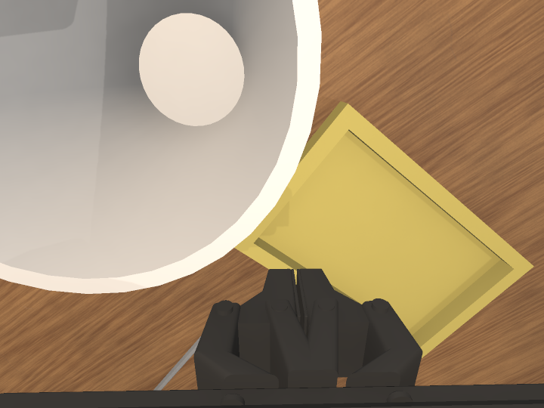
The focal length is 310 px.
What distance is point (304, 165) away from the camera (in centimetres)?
13.5

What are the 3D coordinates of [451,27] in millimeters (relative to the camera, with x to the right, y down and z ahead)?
(74, -73, 129)

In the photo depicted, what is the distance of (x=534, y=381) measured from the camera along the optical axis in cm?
21.4

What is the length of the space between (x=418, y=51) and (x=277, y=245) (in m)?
0.108

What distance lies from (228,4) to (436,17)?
0.302ft

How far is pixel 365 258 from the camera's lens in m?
0.166

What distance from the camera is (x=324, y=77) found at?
13.4cm

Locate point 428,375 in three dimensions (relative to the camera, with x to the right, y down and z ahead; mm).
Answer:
(104, 114, 207)

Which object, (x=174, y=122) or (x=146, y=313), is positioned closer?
(x=174, y=122)

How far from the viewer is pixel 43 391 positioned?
0.196 metres

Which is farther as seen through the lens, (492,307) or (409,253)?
(492,307)

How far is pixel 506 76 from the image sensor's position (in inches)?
5.40

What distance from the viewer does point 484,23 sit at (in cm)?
12.9

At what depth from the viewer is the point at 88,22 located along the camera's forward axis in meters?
0.088

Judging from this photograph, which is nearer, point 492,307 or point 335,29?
point 335,29

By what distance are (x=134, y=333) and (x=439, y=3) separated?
22.3 centimetres

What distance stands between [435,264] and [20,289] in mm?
225
